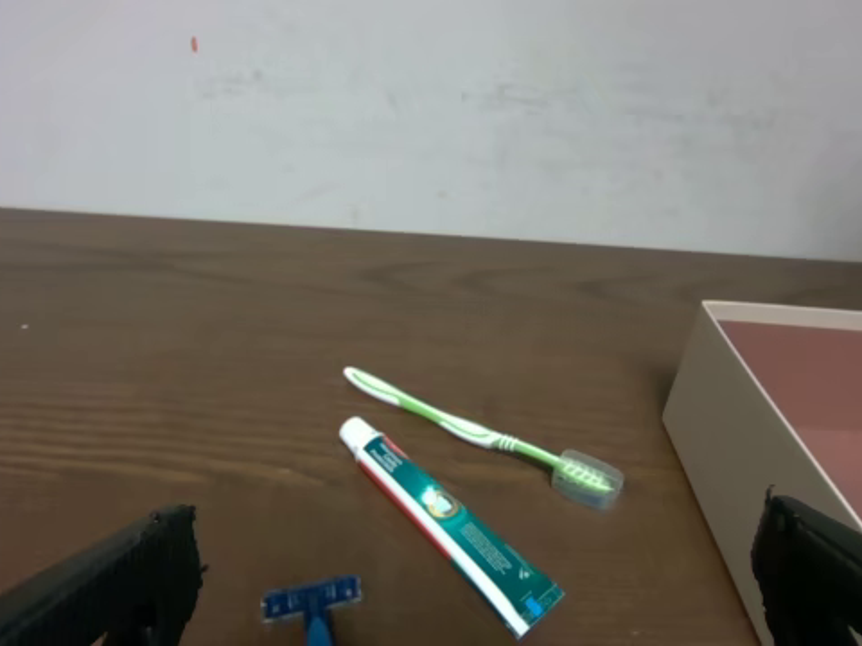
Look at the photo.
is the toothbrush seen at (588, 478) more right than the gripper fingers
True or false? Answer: true
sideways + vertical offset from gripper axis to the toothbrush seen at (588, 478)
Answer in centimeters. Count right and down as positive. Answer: 6.8, 14.3
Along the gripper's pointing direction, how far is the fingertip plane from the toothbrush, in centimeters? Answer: 17.7
